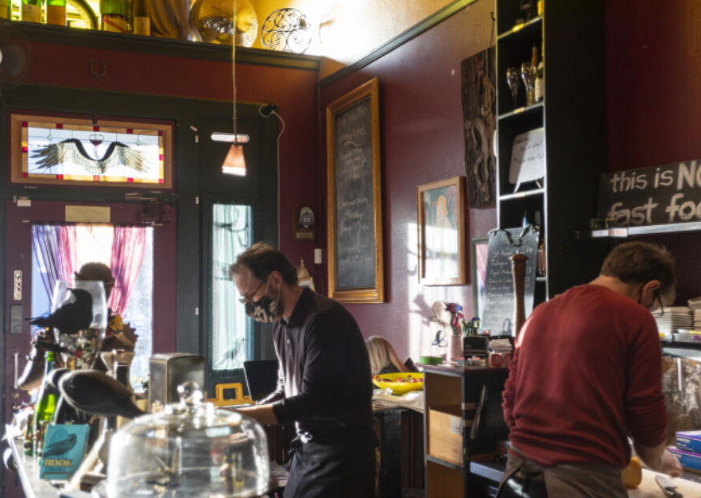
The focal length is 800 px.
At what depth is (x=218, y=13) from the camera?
6170mm

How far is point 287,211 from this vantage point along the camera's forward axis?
6.14 m

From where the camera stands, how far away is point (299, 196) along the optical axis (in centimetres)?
618

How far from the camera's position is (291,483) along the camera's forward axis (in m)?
2.89

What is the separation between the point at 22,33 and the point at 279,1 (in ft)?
8.59

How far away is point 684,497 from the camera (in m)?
2.33

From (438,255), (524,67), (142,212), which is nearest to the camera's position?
(524,67)

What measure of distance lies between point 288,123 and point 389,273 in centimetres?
170

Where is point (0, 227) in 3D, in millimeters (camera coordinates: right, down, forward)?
(-2319, -143, 5389)

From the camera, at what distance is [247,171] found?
6094 millimetres

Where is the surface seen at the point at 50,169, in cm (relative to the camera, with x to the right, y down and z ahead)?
(-205, -54, 557)

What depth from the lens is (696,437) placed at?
2.70m

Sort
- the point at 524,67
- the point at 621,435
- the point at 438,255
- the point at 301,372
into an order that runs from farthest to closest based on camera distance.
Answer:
1. the point at 438,255
2. the point at 524,67
3. the point at 301,372
4. the point at 621,435

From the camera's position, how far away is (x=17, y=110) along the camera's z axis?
5484mm

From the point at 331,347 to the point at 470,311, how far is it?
1658 mm

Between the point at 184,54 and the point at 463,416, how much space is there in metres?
3.92

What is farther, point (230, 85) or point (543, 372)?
point (230, 85)

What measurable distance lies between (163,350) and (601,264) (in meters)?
3.46

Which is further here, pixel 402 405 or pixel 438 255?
pixel 438 255

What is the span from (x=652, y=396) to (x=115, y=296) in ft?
14.1

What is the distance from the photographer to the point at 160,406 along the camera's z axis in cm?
192

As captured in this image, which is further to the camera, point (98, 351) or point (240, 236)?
point (240, 236)

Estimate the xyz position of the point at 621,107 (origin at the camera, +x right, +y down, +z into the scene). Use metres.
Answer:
(1.14, -0.59, 3.35)
